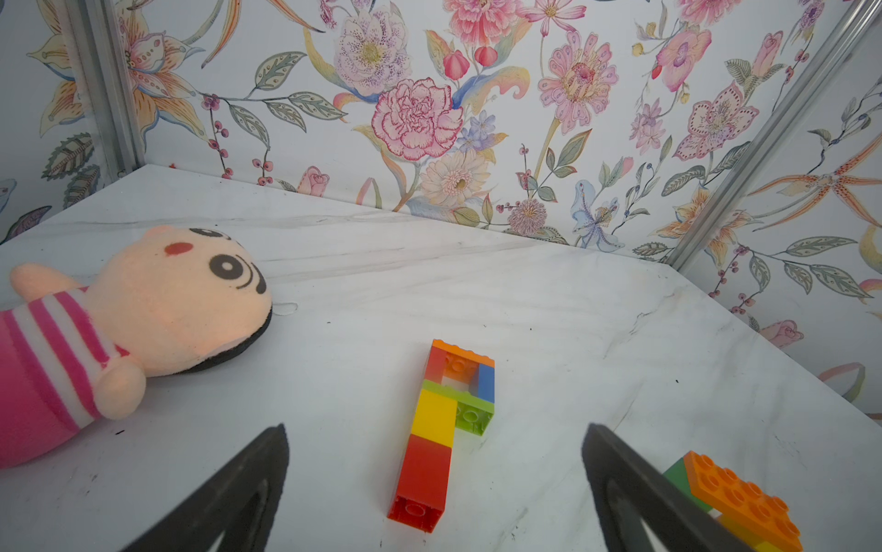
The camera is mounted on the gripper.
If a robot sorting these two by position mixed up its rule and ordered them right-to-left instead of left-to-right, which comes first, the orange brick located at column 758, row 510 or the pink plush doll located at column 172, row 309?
the orange brick
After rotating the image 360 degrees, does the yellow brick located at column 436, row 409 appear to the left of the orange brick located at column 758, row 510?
yes
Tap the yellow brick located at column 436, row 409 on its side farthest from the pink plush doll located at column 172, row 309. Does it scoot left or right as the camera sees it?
left
